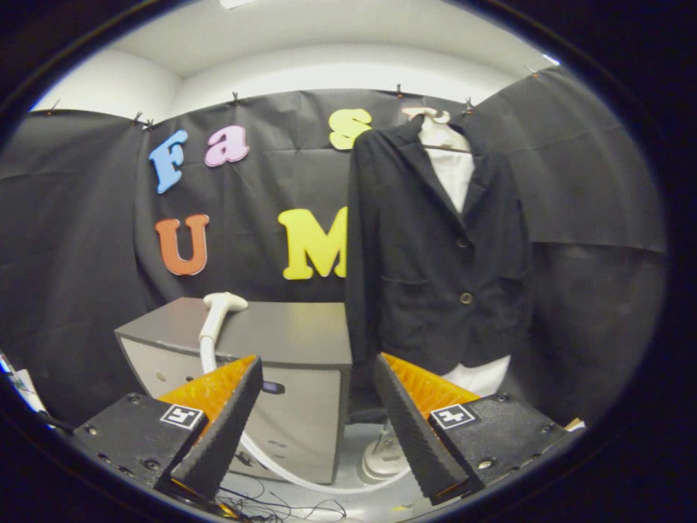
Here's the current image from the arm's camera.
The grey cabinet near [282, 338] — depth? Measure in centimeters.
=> 40.3 centimeters
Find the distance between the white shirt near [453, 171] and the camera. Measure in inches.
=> 16.6 inches
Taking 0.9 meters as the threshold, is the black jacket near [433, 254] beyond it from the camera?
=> No
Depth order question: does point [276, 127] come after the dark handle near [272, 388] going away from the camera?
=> Yes
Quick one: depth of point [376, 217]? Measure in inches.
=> 16.9 inches
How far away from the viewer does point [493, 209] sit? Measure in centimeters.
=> 42.4 centimeters
